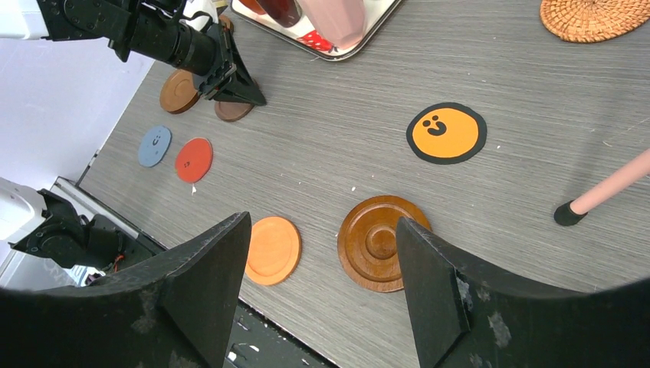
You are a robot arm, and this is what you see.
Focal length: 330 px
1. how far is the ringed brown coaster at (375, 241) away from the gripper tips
9.5 inches.
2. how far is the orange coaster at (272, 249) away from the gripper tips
11.8 inches.
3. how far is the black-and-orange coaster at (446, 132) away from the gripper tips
11.7 inches.
